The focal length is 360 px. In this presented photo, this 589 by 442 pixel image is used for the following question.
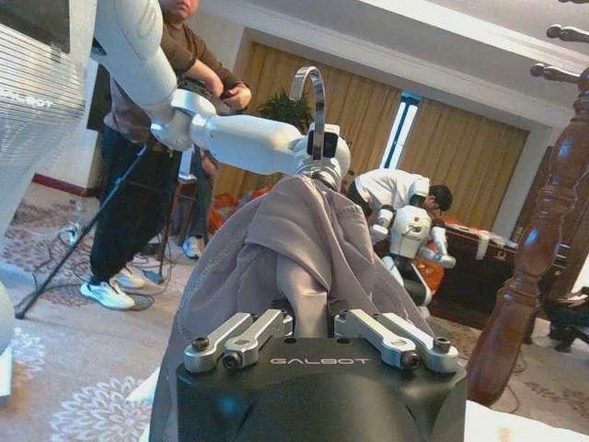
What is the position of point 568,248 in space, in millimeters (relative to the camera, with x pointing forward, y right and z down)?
(4224, 3304, 289)

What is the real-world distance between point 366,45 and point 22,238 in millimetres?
3815

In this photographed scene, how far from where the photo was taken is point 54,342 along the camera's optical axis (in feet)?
4.730

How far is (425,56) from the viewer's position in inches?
156.04

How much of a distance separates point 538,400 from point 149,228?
257.2 cm

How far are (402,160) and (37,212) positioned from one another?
4.285m

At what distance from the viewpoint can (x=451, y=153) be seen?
498.1 centimetres

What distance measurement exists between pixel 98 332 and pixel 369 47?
12.984 ft

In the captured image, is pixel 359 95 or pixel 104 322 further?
pixel 359 95

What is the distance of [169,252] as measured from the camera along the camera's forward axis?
2.842 meters

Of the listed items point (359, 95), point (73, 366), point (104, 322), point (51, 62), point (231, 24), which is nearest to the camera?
point (51, 62)

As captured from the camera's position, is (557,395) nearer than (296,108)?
Yes

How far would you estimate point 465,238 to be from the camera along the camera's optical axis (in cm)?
309.4

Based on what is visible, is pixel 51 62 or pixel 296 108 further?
pixel 296 108

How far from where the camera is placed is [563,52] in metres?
3.216

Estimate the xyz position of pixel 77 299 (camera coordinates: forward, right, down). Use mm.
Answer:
(1787, -1063, 380)

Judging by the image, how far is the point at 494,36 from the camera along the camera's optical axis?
3.189 meters

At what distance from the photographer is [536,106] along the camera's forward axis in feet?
13.760

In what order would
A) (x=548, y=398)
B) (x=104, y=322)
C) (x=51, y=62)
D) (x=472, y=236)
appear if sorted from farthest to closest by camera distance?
(x=472, y=236) > (x=548, y=398) > (x=104, y=322) > (x=51, y=62)

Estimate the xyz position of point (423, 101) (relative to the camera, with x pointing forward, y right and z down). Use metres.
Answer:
(4.909, 1.836, -1.676)

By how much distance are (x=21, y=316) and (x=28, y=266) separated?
0.532m

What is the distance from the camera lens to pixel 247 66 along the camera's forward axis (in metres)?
4.694

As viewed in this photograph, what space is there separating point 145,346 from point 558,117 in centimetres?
497.1
